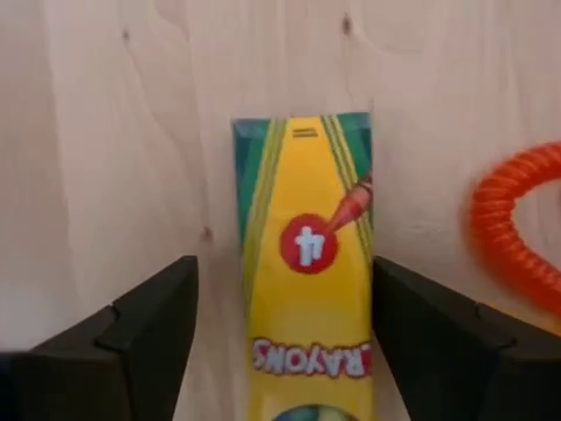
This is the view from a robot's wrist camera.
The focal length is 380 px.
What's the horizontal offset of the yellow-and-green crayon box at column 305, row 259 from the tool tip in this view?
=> Right 3 millimeters.
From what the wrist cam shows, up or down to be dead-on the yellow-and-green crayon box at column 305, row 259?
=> Up.
